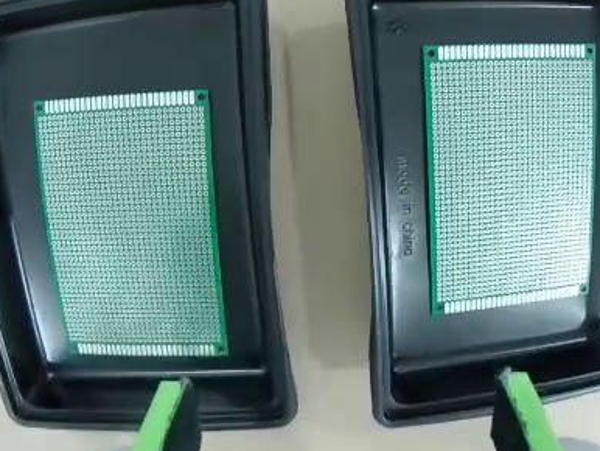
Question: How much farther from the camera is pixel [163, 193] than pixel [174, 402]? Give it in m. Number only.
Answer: 0.100

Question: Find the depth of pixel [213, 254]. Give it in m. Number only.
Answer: 0.241

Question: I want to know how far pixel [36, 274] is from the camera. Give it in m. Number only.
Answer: 0.245

